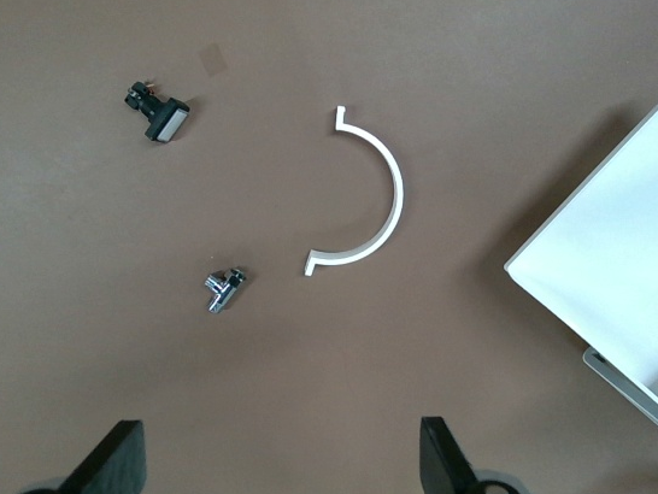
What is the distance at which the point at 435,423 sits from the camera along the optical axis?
14.4cm

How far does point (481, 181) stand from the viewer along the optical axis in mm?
540

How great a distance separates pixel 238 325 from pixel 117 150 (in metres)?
0.251

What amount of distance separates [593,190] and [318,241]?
29.0 cm

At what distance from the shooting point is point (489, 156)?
1.751 feet

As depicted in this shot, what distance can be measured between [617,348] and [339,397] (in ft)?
1.054

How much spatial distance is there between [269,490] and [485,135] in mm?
537

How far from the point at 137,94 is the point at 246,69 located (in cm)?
12.0

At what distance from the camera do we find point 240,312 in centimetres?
57.3

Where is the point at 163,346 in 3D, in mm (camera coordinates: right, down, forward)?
(-210, 126, 582)

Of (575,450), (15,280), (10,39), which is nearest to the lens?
(10,39)

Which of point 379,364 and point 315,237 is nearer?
point 315,237

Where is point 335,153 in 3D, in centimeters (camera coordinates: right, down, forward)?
(0.7, -10.6, 53.0)

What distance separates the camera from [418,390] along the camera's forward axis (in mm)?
599

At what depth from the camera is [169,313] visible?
1.878 ft

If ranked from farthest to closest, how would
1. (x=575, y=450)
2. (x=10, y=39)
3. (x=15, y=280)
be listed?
1. (x=575, y=450)
2. (x=15, y=280)
3. (x=10, y=39)

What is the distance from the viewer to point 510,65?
0.511 metres

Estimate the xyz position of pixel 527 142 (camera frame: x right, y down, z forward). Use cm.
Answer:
(22.2, -11.7, 53.1)

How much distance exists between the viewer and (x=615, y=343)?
49.8 centimetres

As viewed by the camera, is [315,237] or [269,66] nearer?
[269,66]

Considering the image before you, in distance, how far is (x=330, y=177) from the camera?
21.12 inches

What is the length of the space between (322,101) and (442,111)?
0.134 meters
